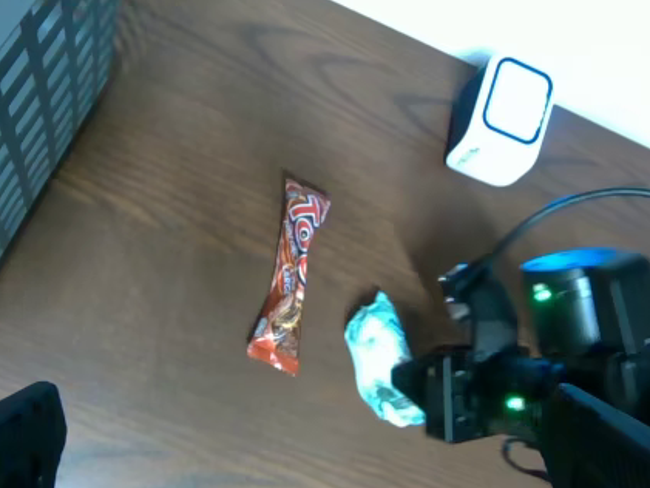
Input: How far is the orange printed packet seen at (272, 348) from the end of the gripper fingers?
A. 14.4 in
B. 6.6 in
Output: A.
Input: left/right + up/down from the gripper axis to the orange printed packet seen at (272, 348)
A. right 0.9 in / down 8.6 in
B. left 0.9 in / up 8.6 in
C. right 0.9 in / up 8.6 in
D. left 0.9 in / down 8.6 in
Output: D.
